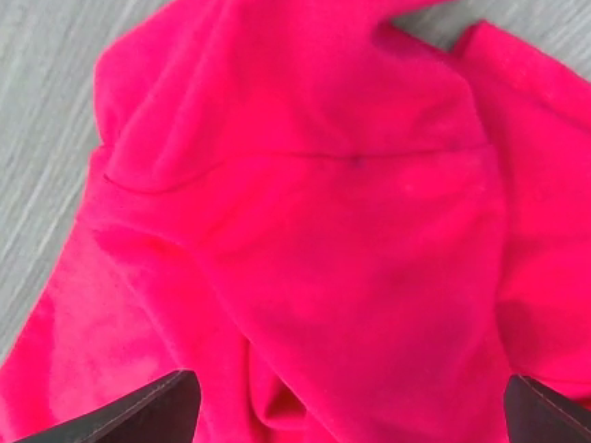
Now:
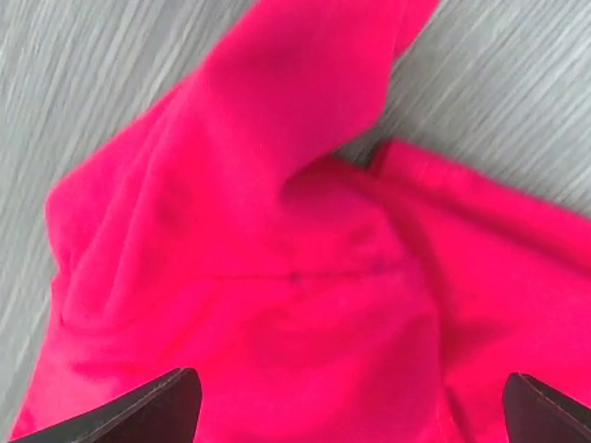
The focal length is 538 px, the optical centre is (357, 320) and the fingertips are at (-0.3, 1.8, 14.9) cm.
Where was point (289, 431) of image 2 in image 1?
[331, 317]
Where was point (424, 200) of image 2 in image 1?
[506, 90]
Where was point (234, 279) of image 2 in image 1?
[290, 158]
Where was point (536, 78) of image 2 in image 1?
out of view
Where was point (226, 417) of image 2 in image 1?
[264, 298]
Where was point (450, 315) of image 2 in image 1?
[519, 214]
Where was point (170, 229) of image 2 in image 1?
[229, 96]
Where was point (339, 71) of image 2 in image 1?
out of view
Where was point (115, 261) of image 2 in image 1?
[165, 130]
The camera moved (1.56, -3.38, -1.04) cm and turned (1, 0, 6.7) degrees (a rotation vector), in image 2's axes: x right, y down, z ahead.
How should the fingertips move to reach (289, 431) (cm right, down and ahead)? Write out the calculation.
Same point in image 1: (331, 317)
Lens distortion: small
Without the rotation = (331, 317) rotated by (-1, 0, -6.7) degrees = (331, 329)
Parallax in y = 329 − 431 = -102 px
Pixels from centre = 329 − 320 = 9 px
Depth = (focal length × move down − pixels from centre × move ahead) / parallax = (538 × (-3.38) − 9 × (-1.04)) / (-102) = (-1818.44 − (-9.36)) / (-102) = -1809.08 / (-102) = 17.7 cm
Right of the camera = (x − centre x) × depth / focal length = (289 − 357) × 17.7 / 538 = -2.2 cm
Down from the camera = (y − centre y) × depth / focal length = (431 − 320) × 17.7 / 538 = 3.7 cm
From the fingertips = (right, down, depth) − fingertips = (-2.2, 3.7, 17.7) − (-0.3, 1.8, 14.9) = (-1.9, 1.9, 2.8) cm
Between the fingers? no
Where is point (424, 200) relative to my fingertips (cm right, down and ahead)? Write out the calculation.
Same point in image 1: (506, 90)
Lens distortion: small
Without the rotation = (506, 90) rotated by (-1, 0, -6.7) degrees = (478, 85)
Parallax in y = 85 − 200 = -115 px
Pixels from centre = 85 − 320 = -235 px
Depth = (focal length × move down − pixels from centre × move ahead) / parallax = (538 × (-3.38) − (-235) × (-1.04)) / (-115) = (-1818.44 − 244.4) / (-115) = -2062.84 / (-115) = 17.9 cm
Right of the camera = (x − centre x) × depth / focal length = (424 − 357) × 17.9 / 538 = 2.2 cm
Down from the camera = (y − centre y) × depth / focal length = (200 − 320) × 17.9 / 538 = -4.0 cm
From the fingertips = (right, down, depth) − fingertips = (2.2, -4.0, 17.9) − (-0.3, 1.8, 14.9) = (2.5, -5.8, 3.0) cm
Between the fingers? no
